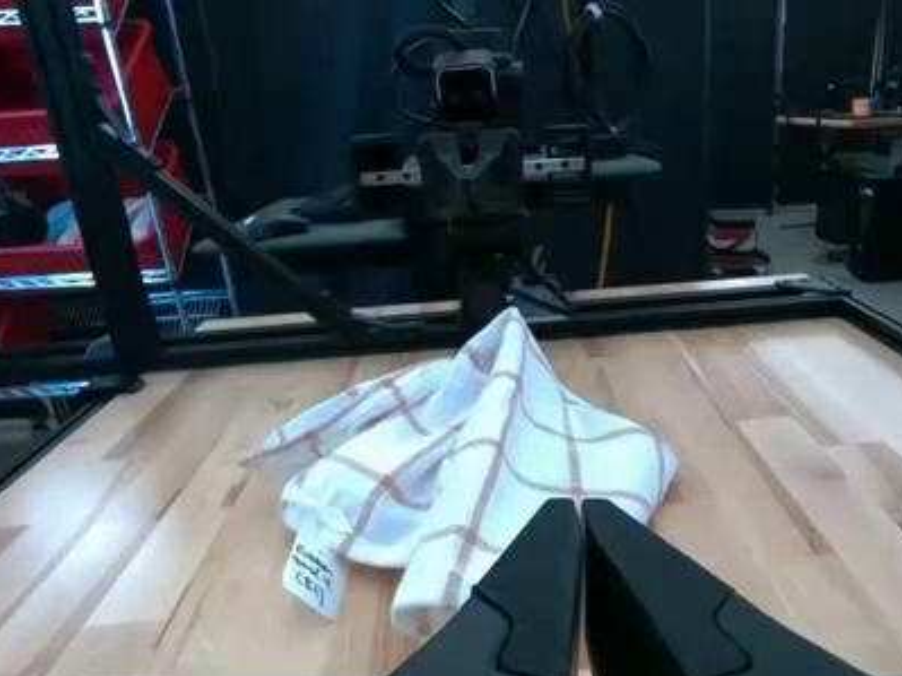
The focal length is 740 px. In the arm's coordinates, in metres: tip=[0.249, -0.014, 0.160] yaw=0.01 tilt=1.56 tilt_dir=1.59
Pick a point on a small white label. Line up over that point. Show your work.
Small white label: at (313, 577)
Spot straight below the gripper: below the image
Gap right in the image ≈ -0.127 m
Gap up in the image ≈ 0.233 m
Image right, in the arm's axes = (cos(yaw), sin(yaw)) = (cos(0.01), sin(0.01)) = (1.000, 0.010)
Image up, in the arm's axes = (-sin(yaw), cos(yaw)) = (-0.010, 1.000)
Move = gap right · image right + gap up · image up = -0.127 · (1.000, 0.010) + 0.233 · (-0.010, 1.000) = (-0.129, 0.232) m
Target = tip + move = (0.249, -0.014) + (-0.129, 0.232) = (0.120, 0.218) m
Length of the move = √((-0.129)² + 0.232²) = 0.265 m
Lined up already (within 0.02 m)? 0.265 ≥ 0.02, so no
